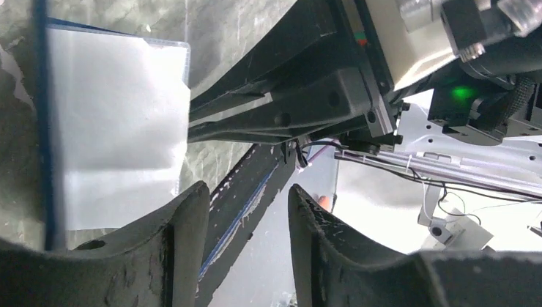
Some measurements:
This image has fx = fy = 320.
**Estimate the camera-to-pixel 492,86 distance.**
217 millimeters

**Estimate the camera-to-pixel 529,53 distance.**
155 millimeters

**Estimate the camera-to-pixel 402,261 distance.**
38 millimeters

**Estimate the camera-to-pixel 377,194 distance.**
1101 millimeters

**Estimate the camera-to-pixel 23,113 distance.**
139 millimeters

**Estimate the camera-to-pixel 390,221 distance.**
1119 millimeters

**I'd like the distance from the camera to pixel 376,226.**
1143 millimeters

